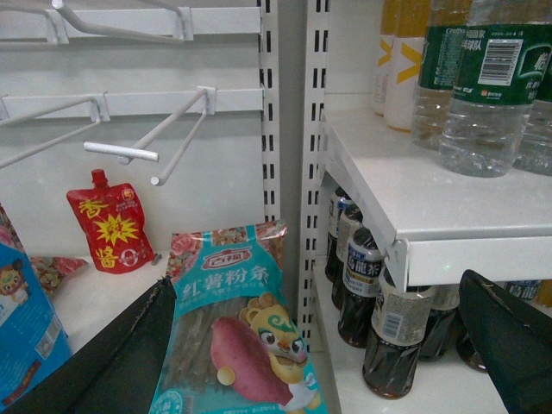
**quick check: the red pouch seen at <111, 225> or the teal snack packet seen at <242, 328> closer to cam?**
teal snack packet

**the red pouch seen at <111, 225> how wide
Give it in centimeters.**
9.6

